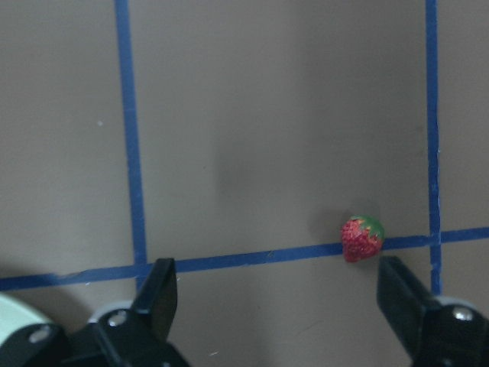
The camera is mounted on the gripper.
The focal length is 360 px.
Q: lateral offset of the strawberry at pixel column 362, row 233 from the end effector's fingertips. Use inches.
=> right 3 in
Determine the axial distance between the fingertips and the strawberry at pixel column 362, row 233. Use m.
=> roughly 0.10 m
